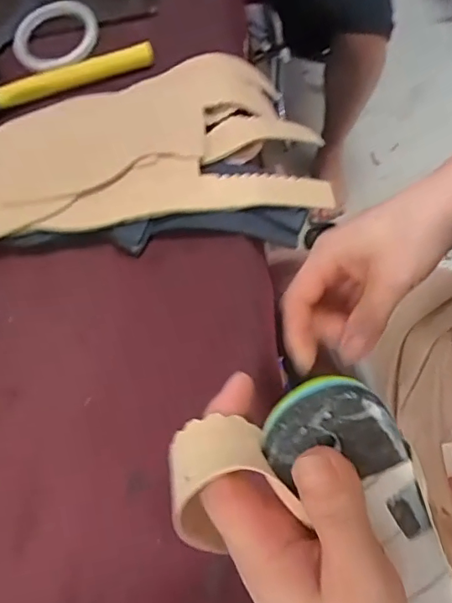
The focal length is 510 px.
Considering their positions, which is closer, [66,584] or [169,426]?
[66,584]

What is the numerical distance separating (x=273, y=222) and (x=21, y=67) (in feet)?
1.202

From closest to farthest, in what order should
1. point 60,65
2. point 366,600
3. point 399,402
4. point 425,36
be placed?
point 366,600, point 399,402, point 60,65, point 425,36

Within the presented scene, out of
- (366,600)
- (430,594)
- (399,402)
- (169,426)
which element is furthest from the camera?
(399,402)

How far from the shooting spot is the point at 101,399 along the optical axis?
1.423 ft

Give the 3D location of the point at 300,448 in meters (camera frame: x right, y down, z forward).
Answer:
(0.027, 0.054, 0.180)

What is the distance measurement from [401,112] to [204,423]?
1.368m

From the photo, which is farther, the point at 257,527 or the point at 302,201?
the point at 302,201

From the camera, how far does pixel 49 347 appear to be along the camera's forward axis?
0.460 m

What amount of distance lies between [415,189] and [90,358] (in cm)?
29.3

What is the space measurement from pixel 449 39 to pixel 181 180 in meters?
1.260

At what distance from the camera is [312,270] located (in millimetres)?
307

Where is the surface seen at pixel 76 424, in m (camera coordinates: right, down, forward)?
(-0.117, 0.102, 0.427)

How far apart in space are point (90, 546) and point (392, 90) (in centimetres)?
132.1

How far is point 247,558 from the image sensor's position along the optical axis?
184 millimetres

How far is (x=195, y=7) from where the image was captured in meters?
0.741

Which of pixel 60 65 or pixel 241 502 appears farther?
pixel 60 65

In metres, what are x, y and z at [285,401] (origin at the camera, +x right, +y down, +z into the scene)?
(0.022, 0.037, 0.183)

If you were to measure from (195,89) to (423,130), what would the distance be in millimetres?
1042

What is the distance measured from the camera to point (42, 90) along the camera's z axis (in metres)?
0.603

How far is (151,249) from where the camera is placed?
0.481 metres

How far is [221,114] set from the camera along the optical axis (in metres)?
0.534

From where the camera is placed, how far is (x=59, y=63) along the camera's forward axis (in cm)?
60.7
